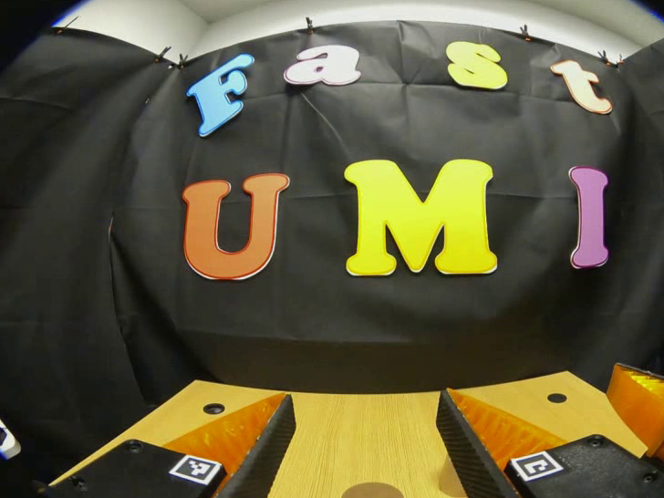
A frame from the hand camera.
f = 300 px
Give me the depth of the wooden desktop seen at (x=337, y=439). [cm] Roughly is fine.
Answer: Maybe 41 cm.
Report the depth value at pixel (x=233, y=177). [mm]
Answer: 720 mm from the camera.
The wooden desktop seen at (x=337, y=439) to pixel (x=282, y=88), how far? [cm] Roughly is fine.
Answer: Just about 100 cm.
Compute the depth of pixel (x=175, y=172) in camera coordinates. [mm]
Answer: 742 mm from the camera.
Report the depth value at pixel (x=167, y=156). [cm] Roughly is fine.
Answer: Its depth is about 74 cm.
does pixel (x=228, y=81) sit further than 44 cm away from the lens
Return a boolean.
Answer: True
